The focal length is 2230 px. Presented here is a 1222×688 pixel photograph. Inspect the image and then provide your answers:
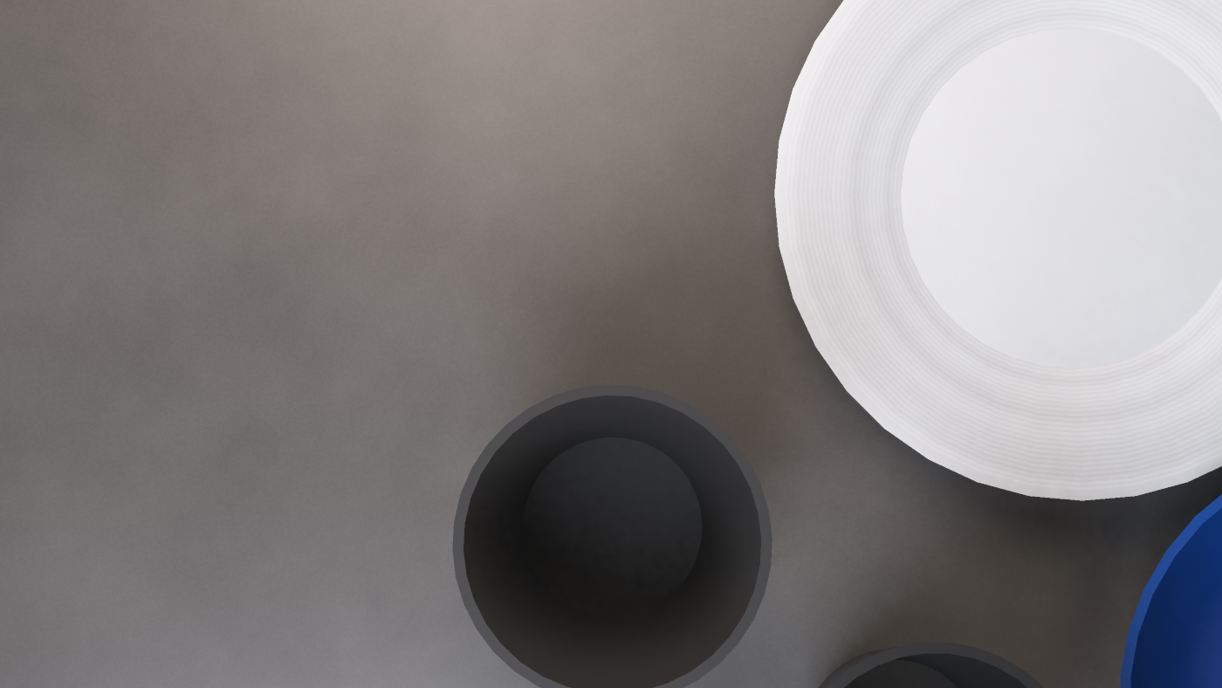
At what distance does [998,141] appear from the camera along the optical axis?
0.688 metres

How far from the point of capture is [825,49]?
2.211 ft

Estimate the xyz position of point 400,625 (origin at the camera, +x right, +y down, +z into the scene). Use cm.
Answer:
(-6.5, 8.7, 68.9)

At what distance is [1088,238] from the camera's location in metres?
0.687

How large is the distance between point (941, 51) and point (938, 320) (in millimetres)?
83

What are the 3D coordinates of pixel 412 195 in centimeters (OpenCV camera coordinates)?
(-6.2, -4.6, 69.2)

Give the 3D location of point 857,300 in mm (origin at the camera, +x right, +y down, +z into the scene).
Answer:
(75, -13, 678)

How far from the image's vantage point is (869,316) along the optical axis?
678 mm

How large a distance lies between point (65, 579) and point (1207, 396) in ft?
1.164

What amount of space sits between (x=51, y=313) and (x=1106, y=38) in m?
0.337

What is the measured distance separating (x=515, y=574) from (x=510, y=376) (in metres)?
0.065

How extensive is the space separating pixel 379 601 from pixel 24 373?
131mm

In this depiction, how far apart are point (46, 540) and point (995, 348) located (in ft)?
0.981

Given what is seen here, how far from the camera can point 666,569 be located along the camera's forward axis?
2.249ft

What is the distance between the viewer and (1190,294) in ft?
2.254

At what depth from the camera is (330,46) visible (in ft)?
2.274

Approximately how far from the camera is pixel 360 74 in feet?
2.273

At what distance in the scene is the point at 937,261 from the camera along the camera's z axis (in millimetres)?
687
